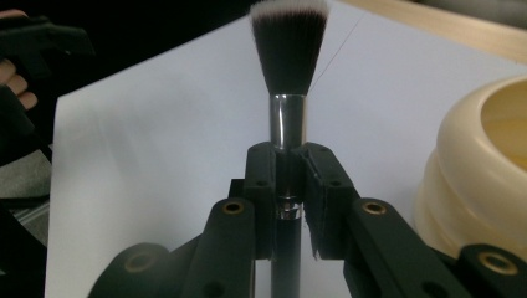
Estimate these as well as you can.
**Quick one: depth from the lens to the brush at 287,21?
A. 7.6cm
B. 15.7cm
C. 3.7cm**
A

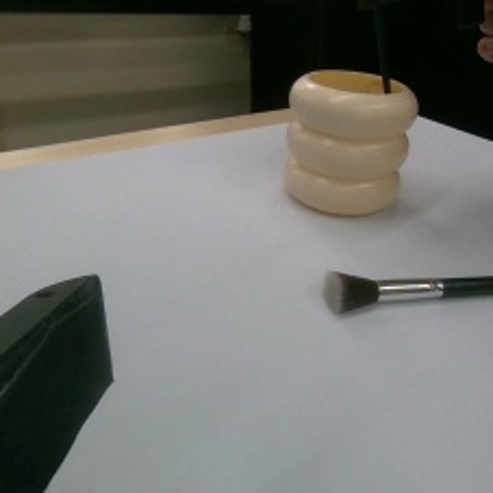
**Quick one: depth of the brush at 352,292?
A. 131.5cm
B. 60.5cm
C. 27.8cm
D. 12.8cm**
C

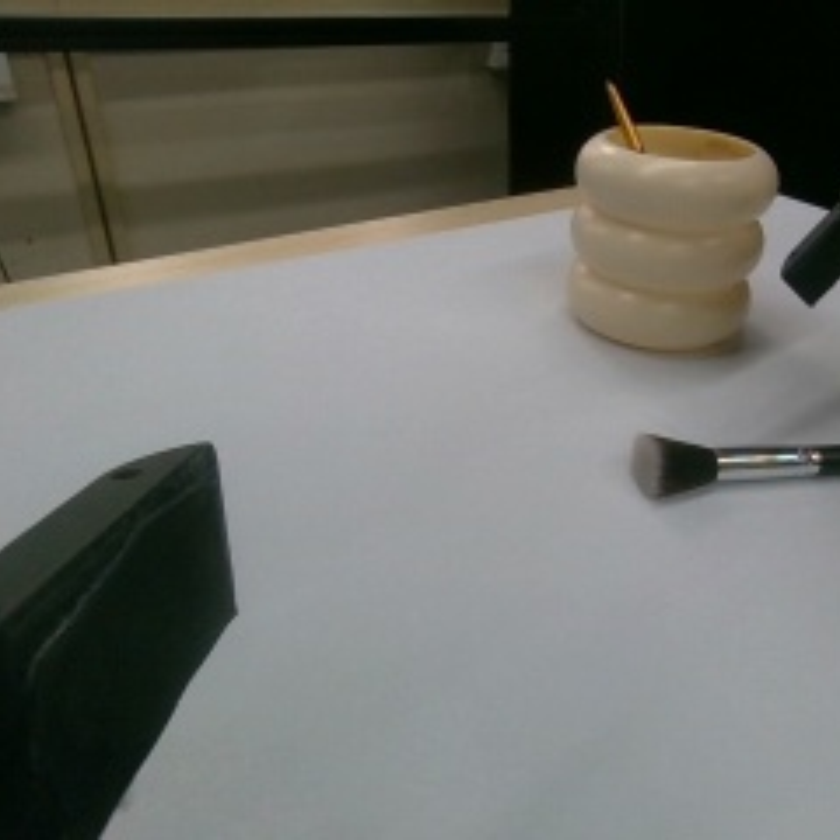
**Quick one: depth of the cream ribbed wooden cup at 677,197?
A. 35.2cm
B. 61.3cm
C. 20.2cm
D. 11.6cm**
A

